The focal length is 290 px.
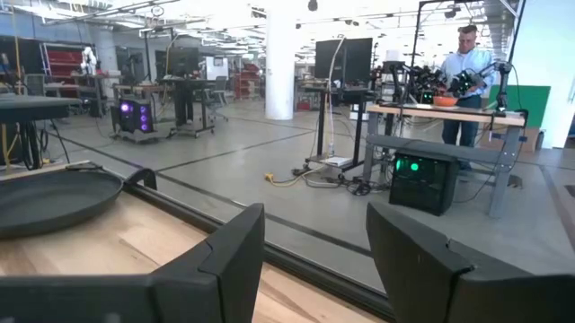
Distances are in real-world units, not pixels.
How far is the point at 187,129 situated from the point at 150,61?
4.688ft

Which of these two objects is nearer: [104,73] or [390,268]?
[390,268]

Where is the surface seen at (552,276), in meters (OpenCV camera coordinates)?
(0.035, 0.015, 0.039)

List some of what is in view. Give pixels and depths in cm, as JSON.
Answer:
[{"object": "person", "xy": [460, 62], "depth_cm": 302.8}, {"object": "plate", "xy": [53, 197], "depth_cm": 58.2}]

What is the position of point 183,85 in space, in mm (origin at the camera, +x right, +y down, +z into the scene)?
(-1822, -1357, 5058)

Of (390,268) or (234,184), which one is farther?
(234,184)

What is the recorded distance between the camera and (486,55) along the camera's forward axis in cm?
288.2

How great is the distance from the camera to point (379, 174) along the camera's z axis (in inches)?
133.34

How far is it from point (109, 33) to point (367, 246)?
558.7 centimetres

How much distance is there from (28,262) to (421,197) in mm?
2728

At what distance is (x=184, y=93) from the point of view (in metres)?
5.11

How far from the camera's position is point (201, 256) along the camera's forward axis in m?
0.07

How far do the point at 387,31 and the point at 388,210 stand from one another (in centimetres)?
575.5

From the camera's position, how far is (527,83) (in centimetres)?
462.9

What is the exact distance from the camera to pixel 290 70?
5780 millimetres

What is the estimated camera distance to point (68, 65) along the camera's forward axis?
4988 mm

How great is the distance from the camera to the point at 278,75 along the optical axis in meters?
5.74
